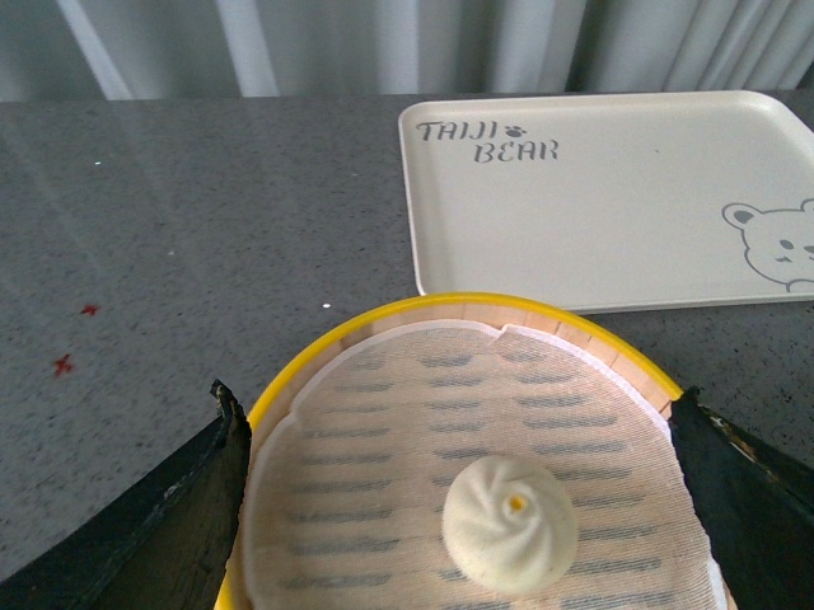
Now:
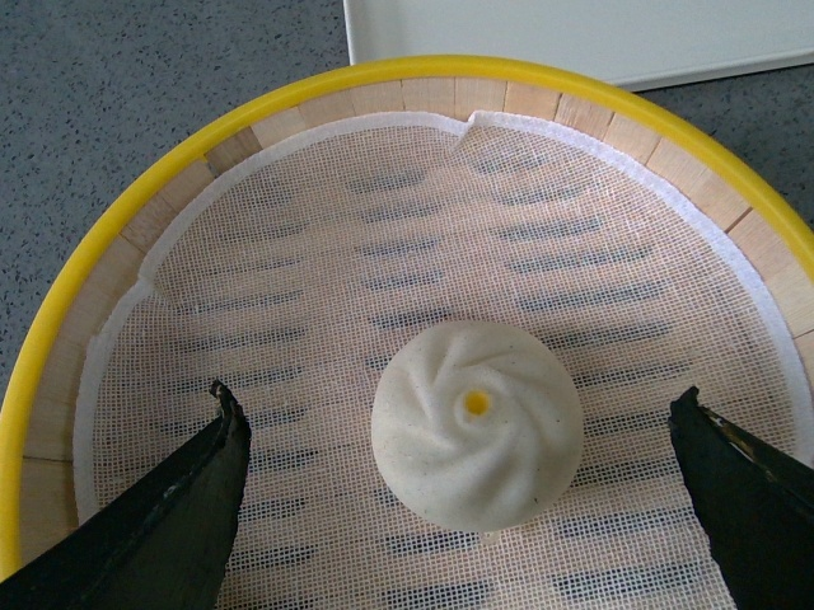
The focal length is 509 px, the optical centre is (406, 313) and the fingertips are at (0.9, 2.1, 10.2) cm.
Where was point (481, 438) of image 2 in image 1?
[519, 525]
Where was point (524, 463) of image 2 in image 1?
[544, 544]
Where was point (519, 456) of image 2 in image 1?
[541, 539]
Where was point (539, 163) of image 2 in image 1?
[545, 358]
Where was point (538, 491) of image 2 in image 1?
[552, 563]
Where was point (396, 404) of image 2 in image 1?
[464, 503]
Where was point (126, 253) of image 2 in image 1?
[286, 395]
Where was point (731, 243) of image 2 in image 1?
[663, 419]
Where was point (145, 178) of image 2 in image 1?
[307, 349]
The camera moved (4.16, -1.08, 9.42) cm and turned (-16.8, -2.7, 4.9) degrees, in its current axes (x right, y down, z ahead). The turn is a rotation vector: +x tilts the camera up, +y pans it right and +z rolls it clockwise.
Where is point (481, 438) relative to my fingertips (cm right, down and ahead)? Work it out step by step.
In image 1: (519, 525)
Lens distortion: small
Corrected for the turn = (519, 525) rotated by (16.8, 2.7, -4.9) degrees = (546, 356)
Disparity in y = 356 - 438 = -82 px
Pixels from centre = 356 - 313 = 43 px
Depth = (focal length × move down - pixels from centre × move ahead) / disparity = (509 × (-1.08) - 43 × 9.42) / (-82) = (-549.72 - 405.06) / (-82) = -954.78 / (-82) = 11.6 cm
Right of the camera = (x - centre x) × depth / focal length = (481 - 406) × 11.6 / 509 = 1.7 cm
Down from the camera = (y - centre y) × depth / focal length = (438 - 313) × 11.6 / 509 = 2.8 cm
Offset = (right, down, depth) - fingertips = (1.7, 2.8, 11.6) - (0.9, 2.1, 10.2) = (0.8, 0.7, 1.4) cm
Between the fingers? maybe
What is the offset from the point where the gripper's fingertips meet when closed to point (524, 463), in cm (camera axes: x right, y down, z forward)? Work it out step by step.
In image 1: (544, 544)
Lens distortion: small
Corrected for the turn = (544, 544) rotated by (16.8, 2.7, -4.9) degrees = (570, 371)
Disparity in y = 371 - 463 = -92 px
Pixels from centre = 371 - 313 = 58 px
Depth = (focal length × move down - pixels from centre × move ahead) / disparity = (509 × (-1.08) - 58 × 9.42) / (-92) = (-549.72 - 546.36) / (-92) = -1096.08 / (-92) = 11.9 cm
Right of the camera = (x - centre x) × depth / focal length = (524 - 406) × 11.9 / 509 = 2.8 cm
Down from the camera = (y - centre y) × depth / focal length = (463 - 313) × 11.9 / 509 = 3.5 cm
Offset = (right, down, depth) - fingertips = (2.8, 3.5, 11.9) - (0.9, 2.1, 10.2) = (1.9, 1.4, 1.7) cm
Between the fingers? no
